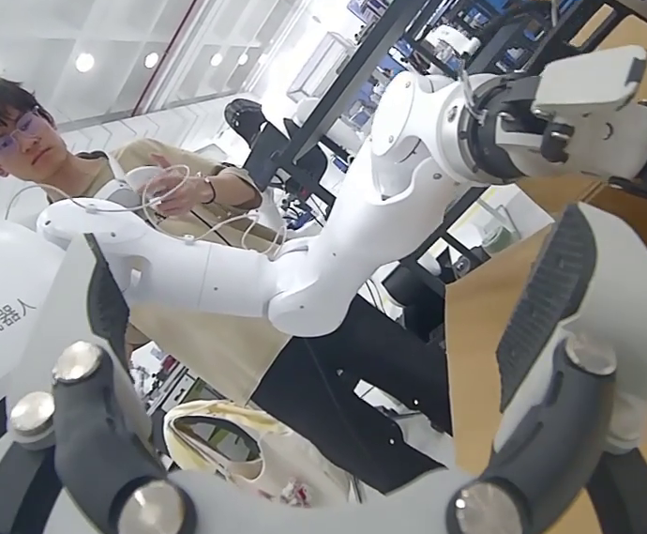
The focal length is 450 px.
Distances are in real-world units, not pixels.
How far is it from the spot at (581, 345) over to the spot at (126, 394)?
Approx. 76 millimetres.
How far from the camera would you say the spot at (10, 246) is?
Approx. 393 millimetres.
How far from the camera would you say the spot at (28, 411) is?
Approx. 80 millimetres.
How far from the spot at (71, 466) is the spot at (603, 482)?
Approx. 84 millimetres.
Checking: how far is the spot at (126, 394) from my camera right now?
Approx. 82 millimetres.
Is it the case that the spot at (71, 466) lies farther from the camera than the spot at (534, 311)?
No.
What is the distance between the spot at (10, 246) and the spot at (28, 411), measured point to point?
Approx. 384 millimetres.
